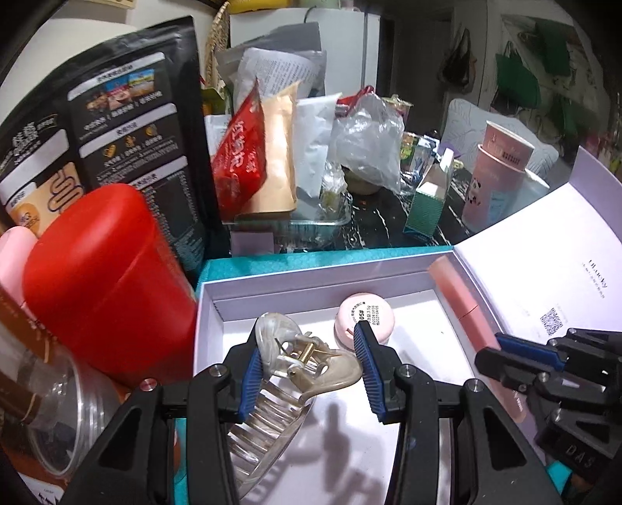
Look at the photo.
**Question:** What is the true 3D distance from the spot at <253, 311> to the spot at <354, 201>?
**Answer:** 249 millimetres

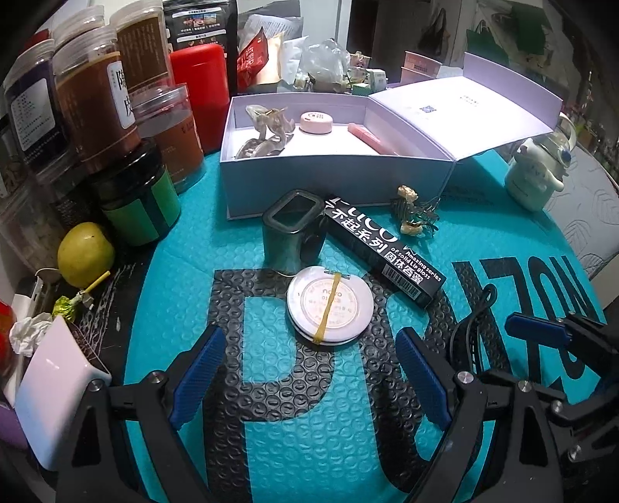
**Question:** What is the true 3D distance from the spot at <176, 373> to the spot at <253, 257>?
**Answer:** 116 millimetres

